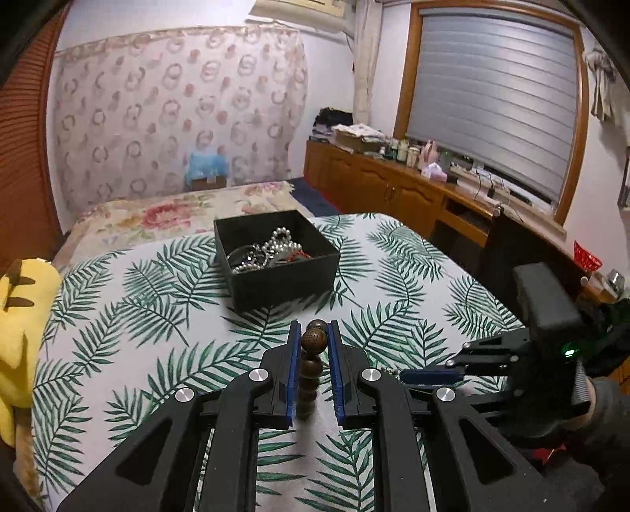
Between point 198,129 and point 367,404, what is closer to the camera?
point 367,404

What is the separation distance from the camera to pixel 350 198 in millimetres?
1861

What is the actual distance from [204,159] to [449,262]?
6.590 ft

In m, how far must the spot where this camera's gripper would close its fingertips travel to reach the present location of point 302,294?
0.159

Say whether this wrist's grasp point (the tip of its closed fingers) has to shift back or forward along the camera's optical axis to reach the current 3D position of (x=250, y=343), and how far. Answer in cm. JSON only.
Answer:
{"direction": "forward", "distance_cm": 9.9}

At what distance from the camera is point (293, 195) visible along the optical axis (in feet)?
4.512

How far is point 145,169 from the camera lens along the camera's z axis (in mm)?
1512

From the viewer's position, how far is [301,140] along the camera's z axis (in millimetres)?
2142

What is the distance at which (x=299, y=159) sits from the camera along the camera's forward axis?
7.369ft

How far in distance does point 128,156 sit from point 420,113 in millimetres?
2400

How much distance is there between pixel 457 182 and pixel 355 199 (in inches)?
31.29

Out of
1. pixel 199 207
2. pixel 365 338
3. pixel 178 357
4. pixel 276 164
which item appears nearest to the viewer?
pixel 178 357

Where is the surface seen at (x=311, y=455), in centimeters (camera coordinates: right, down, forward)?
(-0.3, 14.7, 14.8)

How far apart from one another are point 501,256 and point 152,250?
39.71 inches

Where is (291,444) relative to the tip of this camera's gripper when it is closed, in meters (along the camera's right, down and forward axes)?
(-0.018, 0.105, 0.023)

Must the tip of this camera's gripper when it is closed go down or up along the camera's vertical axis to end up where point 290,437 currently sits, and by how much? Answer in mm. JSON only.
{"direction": "down", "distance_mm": 100}

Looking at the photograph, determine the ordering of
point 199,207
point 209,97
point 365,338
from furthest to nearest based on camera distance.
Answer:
1. point 209,97
2. point 199,207
3. point 365,338

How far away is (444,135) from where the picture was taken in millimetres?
1458

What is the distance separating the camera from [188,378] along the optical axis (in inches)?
7.25

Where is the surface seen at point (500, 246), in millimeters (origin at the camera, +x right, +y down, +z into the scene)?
(669, -78, 685)

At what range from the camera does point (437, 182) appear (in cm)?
128.8

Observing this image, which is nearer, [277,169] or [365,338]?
[365,338]

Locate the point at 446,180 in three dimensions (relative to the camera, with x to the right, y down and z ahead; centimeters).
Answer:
(90.3, -59.9, 141.2)

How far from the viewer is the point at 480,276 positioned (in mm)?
815

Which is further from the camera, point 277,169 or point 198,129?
point 277,169

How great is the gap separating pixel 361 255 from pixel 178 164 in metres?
1.965

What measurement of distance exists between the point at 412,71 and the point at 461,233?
1469 mm
